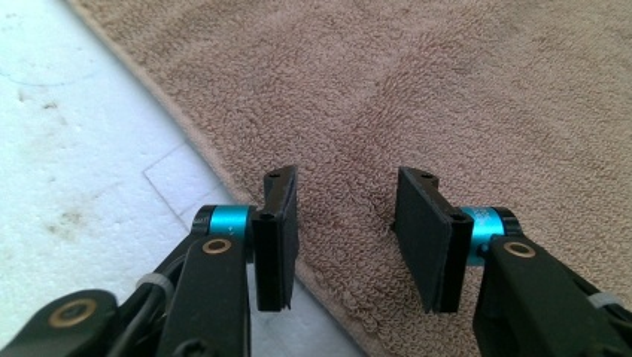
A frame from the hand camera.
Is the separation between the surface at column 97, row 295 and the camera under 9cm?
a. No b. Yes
b.
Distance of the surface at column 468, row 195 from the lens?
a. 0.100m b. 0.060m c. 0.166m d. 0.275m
a.
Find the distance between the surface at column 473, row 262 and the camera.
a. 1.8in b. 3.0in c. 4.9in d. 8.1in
b.
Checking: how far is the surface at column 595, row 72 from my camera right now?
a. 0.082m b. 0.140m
b.
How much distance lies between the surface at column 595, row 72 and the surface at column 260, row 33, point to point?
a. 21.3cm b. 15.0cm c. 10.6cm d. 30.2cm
b.
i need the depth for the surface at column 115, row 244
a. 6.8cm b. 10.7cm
b.
